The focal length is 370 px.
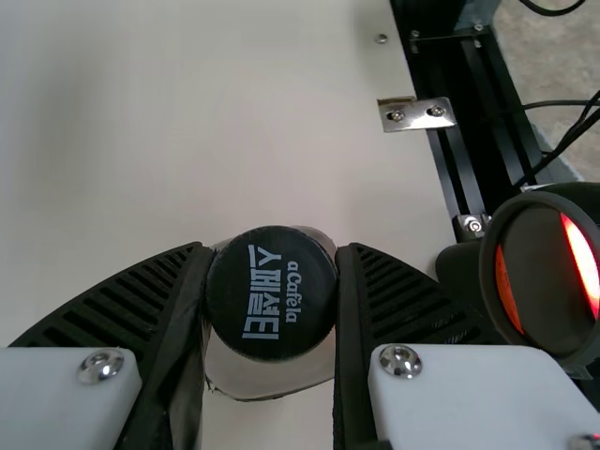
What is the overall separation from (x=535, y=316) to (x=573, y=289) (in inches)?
1.19

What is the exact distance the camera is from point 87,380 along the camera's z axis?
0.205ft

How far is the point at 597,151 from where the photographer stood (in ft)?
3.903

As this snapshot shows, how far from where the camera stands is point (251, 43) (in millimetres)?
387

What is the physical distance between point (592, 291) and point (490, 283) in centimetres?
6.5

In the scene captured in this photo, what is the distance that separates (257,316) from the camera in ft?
0.336

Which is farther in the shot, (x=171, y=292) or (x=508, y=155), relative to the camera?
(x=508, y=155)

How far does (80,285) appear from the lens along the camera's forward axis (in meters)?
0.300

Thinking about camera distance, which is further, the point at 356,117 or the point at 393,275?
the point at 356,117

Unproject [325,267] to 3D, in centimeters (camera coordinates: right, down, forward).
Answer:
(0.8, 1.4, 10.8)

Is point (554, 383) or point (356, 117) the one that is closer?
point (554, 383)

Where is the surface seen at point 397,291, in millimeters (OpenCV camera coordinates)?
(26, 19, 97)

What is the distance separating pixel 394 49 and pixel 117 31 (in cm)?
29.9

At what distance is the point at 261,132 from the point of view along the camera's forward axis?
13.72 inches

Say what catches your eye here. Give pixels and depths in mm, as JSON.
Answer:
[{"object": "coffee bottle", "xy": [273, 293], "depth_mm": 104}]

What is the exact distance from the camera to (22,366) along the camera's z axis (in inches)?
2.57

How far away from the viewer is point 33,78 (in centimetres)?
37.3

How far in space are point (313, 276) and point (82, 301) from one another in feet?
0.196
